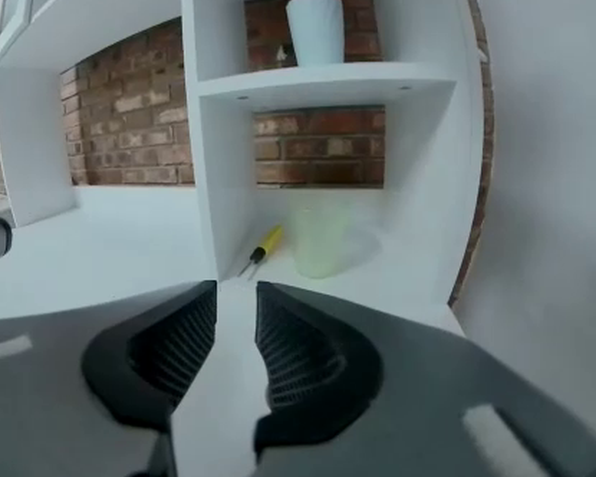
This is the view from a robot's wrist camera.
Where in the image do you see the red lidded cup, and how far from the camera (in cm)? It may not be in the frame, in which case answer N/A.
N/A
